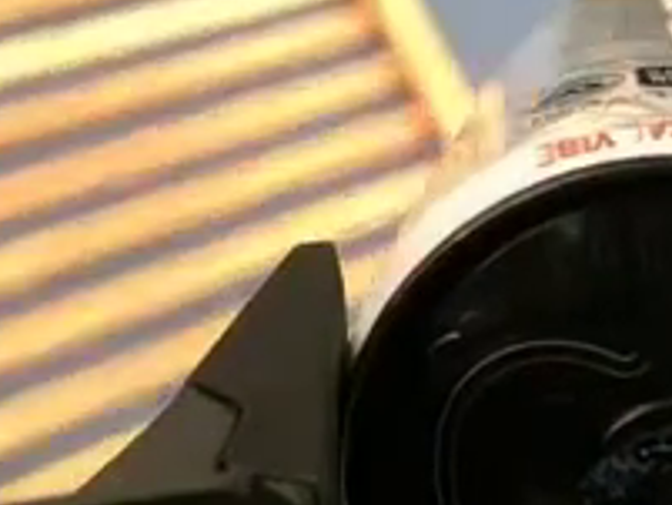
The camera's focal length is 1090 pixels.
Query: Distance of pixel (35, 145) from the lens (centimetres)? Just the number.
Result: 44.7
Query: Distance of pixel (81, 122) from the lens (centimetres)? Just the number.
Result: 45.2
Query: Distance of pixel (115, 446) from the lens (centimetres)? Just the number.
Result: 6.8
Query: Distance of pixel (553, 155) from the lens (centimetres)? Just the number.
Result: 8.6
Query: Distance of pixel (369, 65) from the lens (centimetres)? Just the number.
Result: 47.6
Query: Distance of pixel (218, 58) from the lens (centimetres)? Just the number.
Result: 46.9
